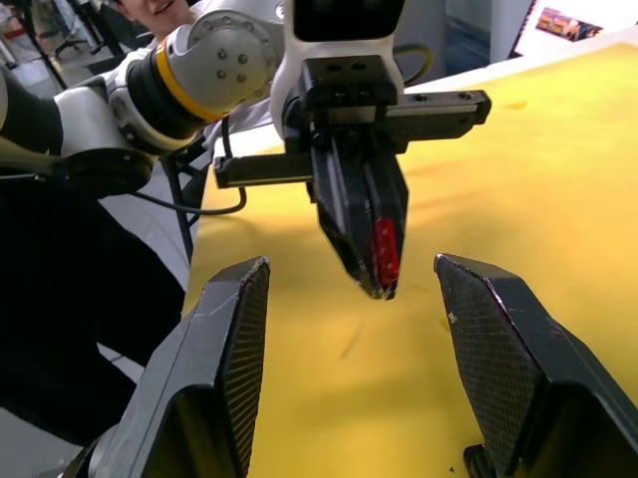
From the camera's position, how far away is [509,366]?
0.066m

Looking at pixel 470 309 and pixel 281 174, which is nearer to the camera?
pixel 470 309

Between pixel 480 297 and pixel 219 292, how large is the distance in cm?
5.1

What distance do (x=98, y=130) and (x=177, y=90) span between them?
0.248 feet

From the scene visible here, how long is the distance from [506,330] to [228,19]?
8.73 inches

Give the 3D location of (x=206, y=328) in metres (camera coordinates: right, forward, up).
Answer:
(-0.020, 0.067, -0.016)

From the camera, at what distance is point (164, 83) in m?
0.241

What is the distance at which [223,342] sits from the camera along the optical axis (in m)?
0.064

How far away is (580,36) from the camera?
830 mm

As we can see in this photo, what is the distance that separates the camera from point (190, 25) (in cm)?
22.3

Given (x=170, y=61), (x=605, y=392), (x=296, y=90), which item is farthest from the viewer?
(x=170, y=61)

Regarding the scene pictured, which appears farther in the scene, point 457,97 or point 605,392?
point 457,97

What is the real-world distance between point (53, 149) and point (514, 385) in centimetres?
31.4

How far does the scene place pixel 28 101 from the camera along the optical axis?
256 mm

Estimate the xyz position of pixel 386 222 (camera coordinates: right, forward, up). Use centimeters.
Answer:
(2.1, 12.6, 0.4)

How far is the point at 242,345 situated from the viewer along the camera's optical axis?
6.9cm

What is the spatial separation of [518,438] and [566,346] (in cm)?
1.7

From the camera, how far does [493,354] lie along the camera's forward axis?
2.80 inches

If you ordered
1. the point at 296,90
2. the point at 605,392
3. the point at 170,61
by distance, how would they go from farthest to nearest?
the point at 170,61, the point at 296,90, the point at 605,392

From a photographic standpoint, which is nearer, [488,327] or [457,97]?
[488,327]

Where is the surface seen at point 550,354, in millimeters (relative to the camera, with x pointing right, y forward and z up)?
(36, 61, -18)

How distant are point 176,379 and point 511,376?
0.054m

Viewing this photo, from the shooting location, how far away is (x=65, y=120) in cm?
27.2
